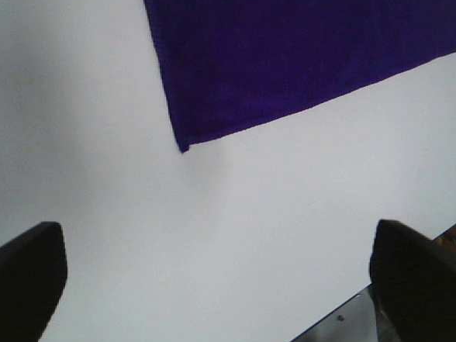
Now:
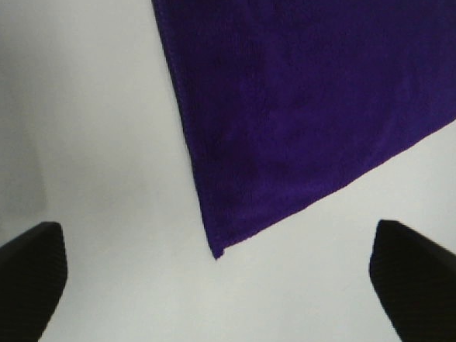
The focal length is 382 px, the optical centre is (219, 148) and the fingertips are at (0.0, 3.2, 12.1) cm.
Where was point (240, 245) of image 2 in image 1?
[206, 144]
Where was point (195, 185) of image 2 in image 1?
[162, 86]
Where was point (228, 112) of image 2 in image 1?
[193, 23]
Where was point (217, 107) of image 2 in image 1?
[182, 17]
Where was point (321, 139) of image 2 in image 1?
[285, 60]
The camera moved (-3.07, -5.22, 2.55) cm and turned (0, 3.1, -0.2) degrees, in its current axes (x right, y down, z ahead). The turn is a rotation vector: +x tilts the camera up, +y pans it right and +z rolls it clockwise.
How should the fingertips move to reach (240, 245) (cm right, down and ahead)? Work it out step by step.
Match in image 1: (206, 144)
Lens distortion: small
Corrected for the turn = (206, 144) rotated by (0, -3.1, 0.2) degrees = (185, 144)
Shift in y = 144 - 245 = -101 px
Pixels from centre = 144 - 148 = -4 px
Depth = (focal length · move down - pixels from centre · move ahead) / shift = (382 · (-5.22) - (-4) · 2.55) / (-101) = (-1994.04 - (-10.2)) / (-101) = -1983.84 / (-101) = 19.6 cm
Right of the camera = (x - centre x) · depth / focal length = (240 - 219) · 19.6 / 382 = 1.1 cm
Down from the camera = (y - centre y) · depth / focal length = (245 - 148) · 19.6 / 382 = 5.0 cm
From the fingertips = (right, down, depth) - fingertips = (1.1, 5.0, 19.6) - (0.0, 3.2, 12.1) = (1.1, 1.8, 7.5) cm
If I closed now, would that point be between the fingertips? no
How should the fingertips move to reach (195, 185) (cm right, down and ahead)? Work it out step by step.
Match in image 1: (162, 86)
Lens distortion: small
Corrected for the turn = (162, 86) rotated by (0, -3.1, 0.2) degrees = (141, 85)
Shift in y = 85 - 185 = -100 px
Pixels from centre = 85 - 148 = -63 px
Depth = (focal length · move down - pixels from centre · move ahead) / shift = (382 · (-5.22) - (-63) · 2.55) / (-100) = (-1994.04 - (-160.65)) / (-100) = -1833.39 / (-100) = 18.3 cm
Right of the camera = (x - centre x) · depth / focal length = (195 - 219) · 18.3 / 382 = -1.1 cm
Down from the camera = (y - centre y) · depth / focal length = (185 - 148) · 18.3 / 382 = 1.8 cm
From the fingertips = (right, down, depth) - fingertips = (-1.1, 1.8, 18.3) - (0.0, 3.2, 12.1) = (-1.1, -1.4, 6.2) cm
If I closed now, would that point be between the fingertips? no
